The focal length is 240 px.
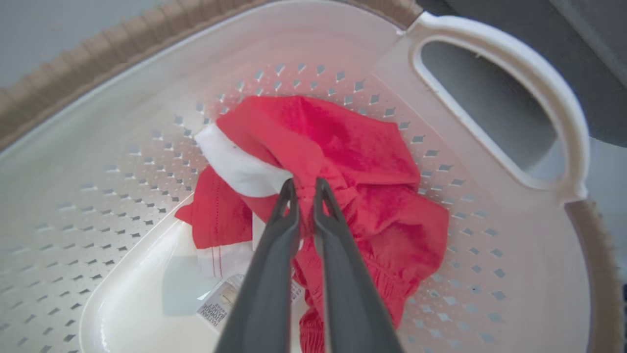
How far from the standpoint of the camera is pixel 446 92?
0.392ft

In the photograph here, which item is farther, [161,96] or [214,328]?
[214,328]

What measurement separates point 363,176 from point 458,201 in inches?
2.67

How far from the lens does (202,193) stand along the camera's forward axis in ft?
0.619

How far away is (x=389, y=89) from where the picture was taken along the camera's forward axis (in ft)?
0.452

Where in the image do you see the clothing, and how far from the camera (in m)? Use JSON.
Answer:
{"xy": [372, 157], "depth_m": 0.154}

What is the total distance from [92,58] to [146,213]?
0.134m

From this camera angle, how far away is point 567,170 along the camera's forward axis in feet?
0.334

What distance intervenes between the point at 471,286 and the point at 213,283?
0.633ft

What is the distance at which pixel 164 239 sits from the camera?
19.6 cm

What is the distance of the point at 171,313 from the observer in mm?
188

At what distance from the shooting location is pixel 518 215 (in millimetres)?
128

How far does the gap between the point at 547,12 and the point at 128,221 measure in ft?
1.298

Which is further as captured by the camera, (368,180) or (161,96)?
(368,180)

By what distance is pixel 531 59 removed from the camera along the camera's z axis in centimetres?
8.9

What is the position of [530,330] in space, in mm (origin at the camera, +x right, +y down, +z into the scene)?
(110, 82, 115)

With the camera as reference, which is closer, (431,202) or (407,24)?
(407,24)

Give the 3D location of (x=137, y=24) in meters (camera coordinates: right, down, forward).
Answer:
(-0.063, -0.052, 0.082)

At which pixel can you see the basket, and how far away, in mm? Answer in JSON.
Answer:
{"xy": [147, 146], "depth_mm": 133}
